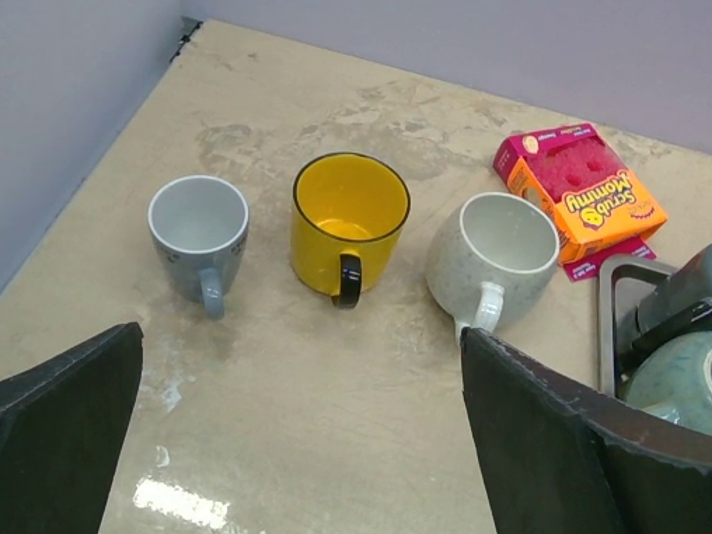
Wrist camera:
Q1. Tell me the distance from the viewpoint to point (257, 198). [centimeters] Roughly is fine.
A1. 50 centimeters

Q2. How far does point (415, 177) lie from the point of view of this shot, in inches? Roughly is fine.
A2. 22 inches

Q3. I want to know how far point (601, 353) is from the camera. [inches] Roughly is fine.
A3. 18 inches

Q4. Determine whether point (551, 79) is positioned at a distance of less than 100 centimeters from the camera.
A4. Yes

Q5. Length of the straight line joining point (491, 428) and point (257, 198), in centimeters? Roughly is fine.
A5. 41 centimeters

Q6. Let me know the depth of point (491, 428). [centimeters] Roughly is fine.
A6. 12 centimeters

